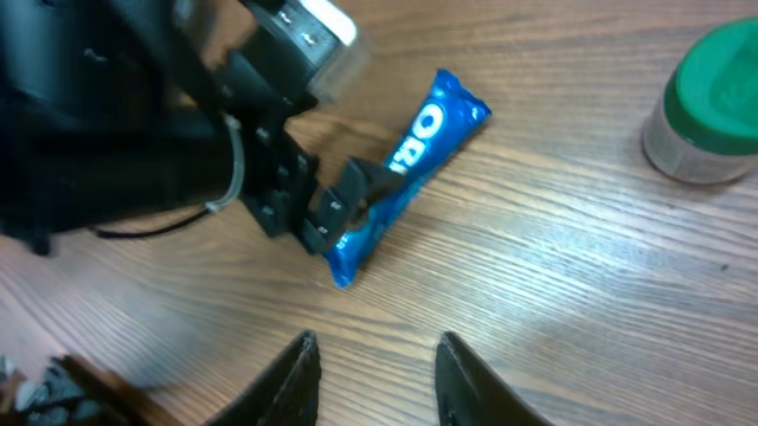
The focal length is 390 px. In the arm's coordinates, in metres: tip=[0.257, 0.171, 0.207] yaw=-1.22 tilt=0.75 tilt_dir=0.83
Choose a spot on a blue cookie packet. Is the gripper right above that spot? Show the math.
Blue cookie packet: pixel (454, 113)
Where the gripper would land: (489, 315)
Error right in the picture: about -0.014 m
Error up in the picture: about 0.155 m
Picture right, in the arm's axes = (cos(yaw), sin(yaw)) = (cos(-1.22), sin(-1.22)) = (0.344, -0.939)
Picture up, in the arm's axes = (-sin(yaw), cos(yaw)) = (0.939, 0.344)
Move = error right * picture right + error up * picture up = -0.014 * (0.344, -0.939) + 0.155 * (0.939, 0.344) = (0.141, 0.066) m
New position = tip + move = (0.257, 0.171) + (0.141, 0.066) = (0.398, 0.237) m
Length of the move = sqrt(0.141^2 + 0.066^2) = 0.156 m
Lined up (within 0.02 m)? 0.156 >= 0.02, so no
